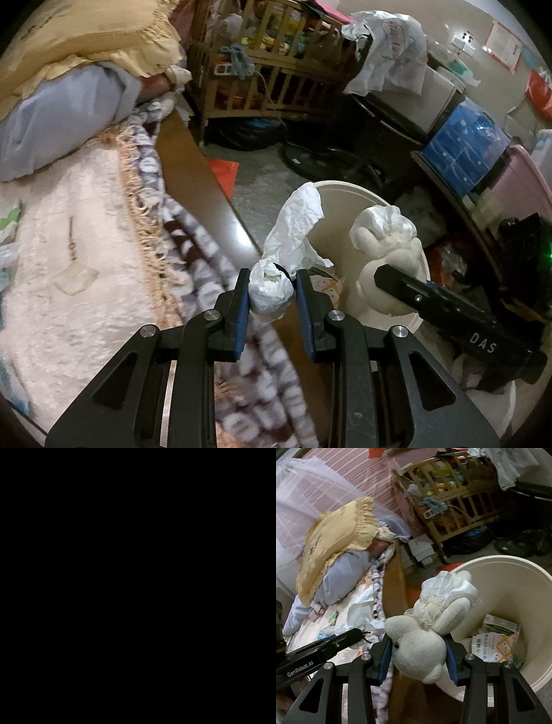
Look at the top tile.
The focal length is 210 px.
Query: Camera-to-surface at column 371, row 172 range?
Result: 46.5 inches.
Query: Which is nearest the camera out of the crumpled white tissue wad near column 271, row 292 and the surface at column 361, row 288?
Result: The crumpled white tissue wad near column 271, row 292.
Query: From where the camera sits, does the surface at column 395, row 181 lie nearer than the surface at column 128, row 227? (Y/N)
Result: N.
